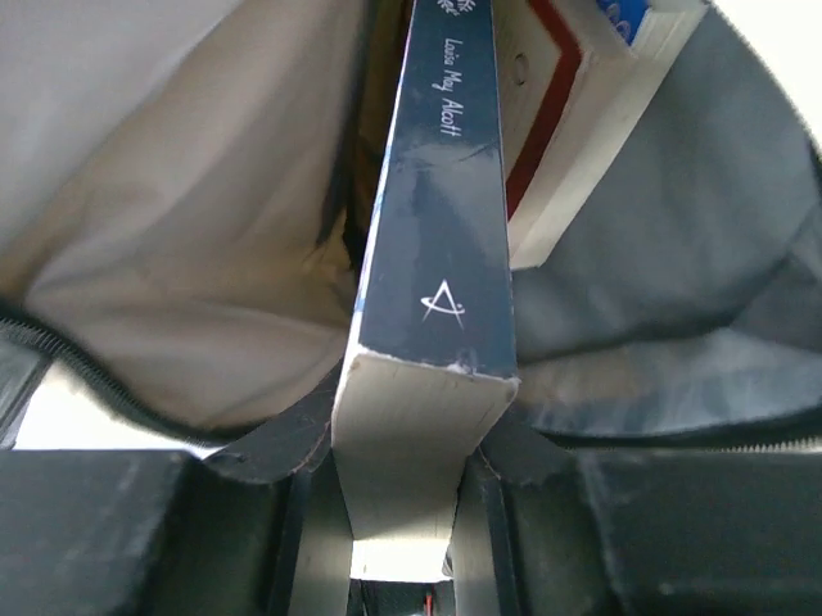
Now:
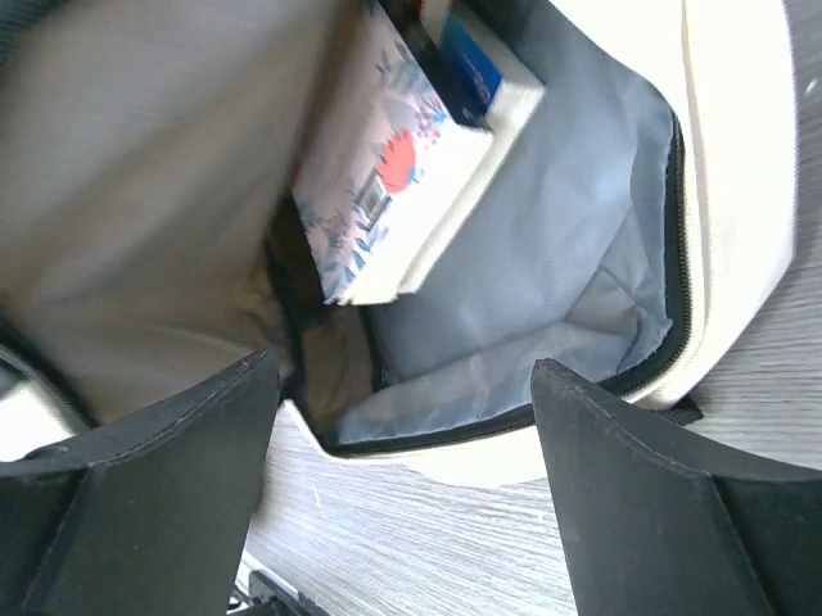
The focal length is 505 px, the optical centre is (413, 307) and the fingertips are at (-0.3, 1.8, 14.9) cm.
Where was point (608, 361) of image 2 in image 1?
[801, 385]
